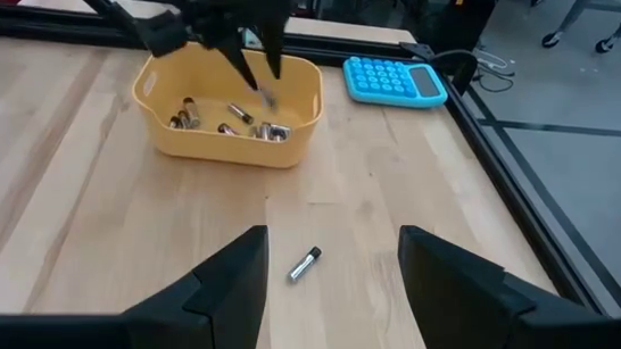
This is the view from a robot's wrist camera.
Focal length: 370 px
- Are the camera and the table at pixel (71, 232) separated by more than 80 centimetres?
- no
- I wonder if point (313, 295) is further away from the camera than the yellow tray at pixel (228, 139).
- no
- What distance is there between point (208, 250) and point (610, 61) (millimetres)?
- About 4244 millimetres, straight-line.
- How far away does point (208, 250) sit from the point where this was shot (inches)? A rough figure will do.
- Around 14 inches.
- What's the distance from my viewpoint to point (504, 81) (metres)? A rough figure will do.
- Close to 2.79 metres.
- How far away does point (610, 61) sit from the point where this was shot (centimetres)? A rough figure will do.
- 337 centimetres.
